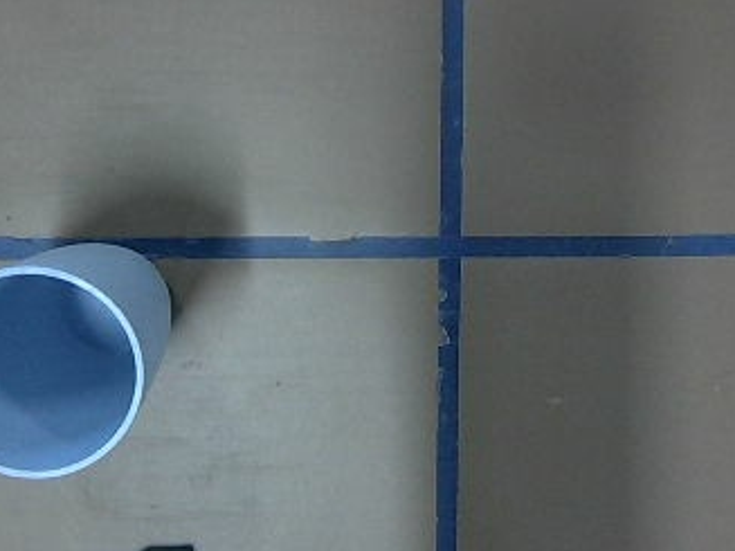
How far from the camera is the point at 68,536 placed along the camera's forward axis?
51.2cm

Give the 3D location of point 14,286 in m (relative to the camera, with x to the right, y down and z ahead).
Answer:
(-0.148, 0.004, 0.449)

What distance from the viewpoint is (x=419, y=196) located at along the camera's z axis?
473 millimetres

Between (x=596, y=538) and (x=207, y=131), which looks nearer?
(x=207, y=131)

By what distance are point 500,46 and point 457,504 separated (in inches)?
8.54

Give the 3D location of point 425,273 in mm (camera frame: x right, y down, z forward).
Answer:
(27, -1, 481)

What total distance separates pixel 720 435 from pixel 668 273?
83 mm

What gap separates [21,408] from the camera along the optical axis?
0.43 metres

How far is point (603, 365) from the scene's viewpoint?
48.8 centimetres

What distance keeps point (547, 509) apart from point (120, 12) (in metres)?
0.30

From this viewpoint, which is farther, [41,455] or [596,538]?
[596,538]

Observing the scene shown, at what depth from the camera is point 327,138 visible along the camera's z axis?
0.47 m

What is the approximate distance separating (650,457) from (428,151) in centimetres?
18.1

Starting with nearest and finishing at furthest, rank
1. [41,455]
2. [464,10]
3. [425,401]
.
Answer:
[41,455] → [464,10] → [425,401]

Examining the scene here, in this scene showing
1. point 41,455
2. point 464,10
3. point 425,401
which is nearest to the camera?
point 41,455

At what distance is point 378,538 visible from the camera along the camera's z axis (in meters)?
0.51

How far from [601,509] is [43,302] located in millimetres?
276

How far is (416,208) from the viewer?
0.47 meters

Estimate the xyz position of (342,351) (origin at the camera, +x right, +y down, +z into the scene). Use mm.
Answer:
(-11, 35, 490)

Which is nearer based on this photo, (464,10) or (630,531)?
(464,10)

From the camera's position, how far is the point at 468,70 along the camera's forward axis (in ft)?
1.51

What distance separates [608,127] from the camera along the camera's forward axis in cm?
46.4

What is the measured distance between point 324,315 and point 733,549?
22.8cm
